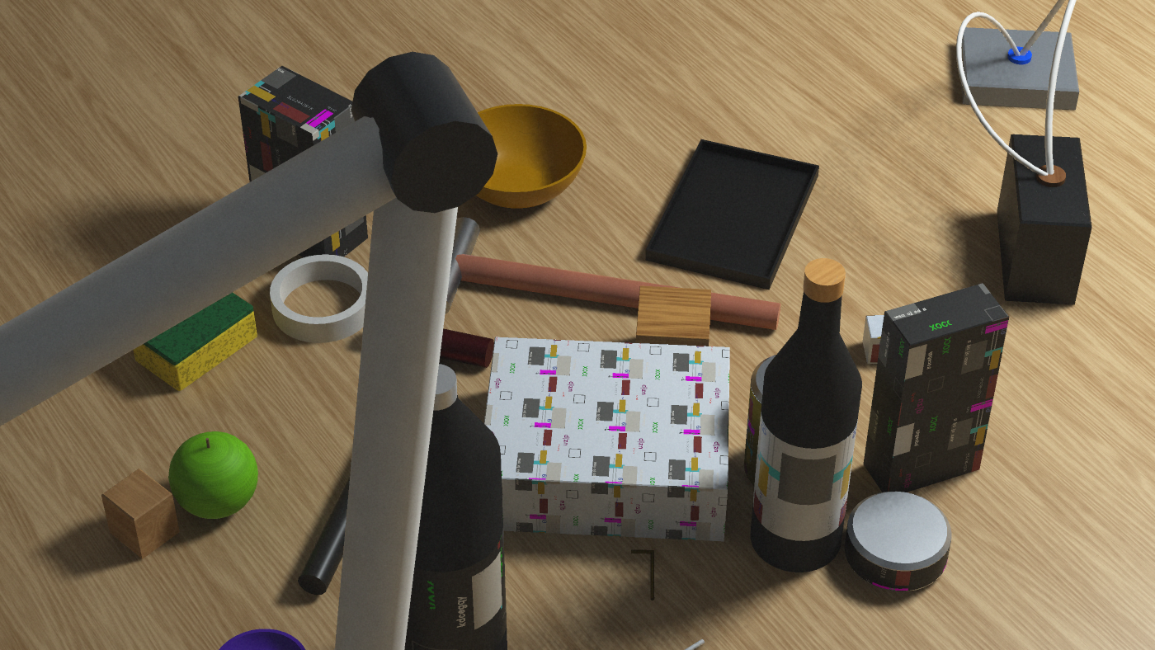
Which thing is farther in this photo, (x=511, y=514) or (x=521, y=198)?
(x=521, y=198)

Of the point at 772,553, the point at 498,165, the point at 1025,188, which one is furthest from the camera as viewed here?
the point at 498,165

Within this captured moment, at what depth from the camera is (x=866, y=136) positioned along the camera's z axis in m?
2.182

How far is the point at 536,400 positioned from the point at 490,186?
0.362m

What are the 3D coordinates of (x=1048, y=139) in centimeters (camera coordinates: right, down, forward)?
(43.1, -16.9, 196.9)

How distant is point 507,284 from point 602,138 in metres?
0.247

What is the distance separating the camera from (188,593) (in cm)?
175.6

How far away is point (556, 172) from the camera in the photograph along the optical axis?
212.8 cm

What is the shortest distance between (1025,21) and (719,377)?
70.8 cm

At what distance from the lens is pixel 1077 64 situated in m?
2.269

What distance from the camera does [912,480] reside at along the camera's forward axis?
1.827 metres

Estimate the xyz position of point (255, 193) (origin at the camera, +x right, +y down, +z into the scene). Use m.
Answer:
(-0.169, -0.069, 1.132)

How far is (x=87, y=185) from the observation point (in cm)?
212.5

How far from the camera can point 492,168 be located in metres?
1.145

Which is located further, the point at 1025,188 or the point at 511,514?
the point at 1025,188

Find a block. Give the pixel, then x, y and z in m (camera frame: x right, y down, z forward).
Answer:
(140, 513), at (-0.355, 0.153, 1.752)

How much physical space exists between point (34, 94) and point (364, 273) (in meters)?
0.472

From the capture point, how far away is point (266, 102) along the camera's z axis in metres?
1.954

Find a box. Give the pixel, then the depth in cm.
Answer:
(611,437), 179.1 cm
